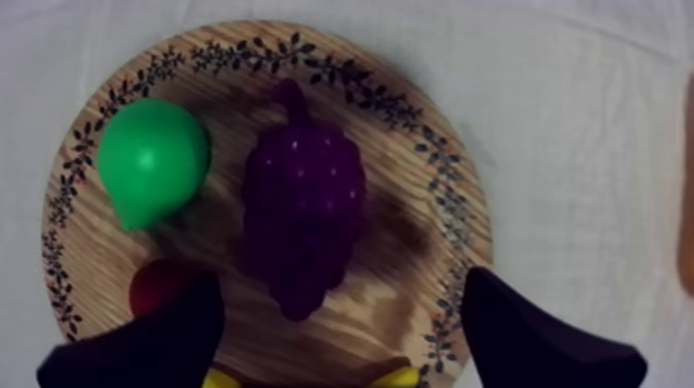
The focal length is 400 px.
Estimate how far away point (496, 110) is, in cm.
24.4
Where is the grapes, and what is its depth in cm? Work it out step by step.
Position in the image: (303, 212)
Edges: (244, 182), (360, 227)
Apparent span = √((360 - 244)² + (227 - 182)²) = 124 px
True span ≈ 6.3 cm
Depth = focal length · true span / apparent span = 400 · 6.3 / 124 = 20.3 cm
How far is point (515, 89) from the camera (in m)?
0.244
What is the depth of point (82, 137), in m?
0.219
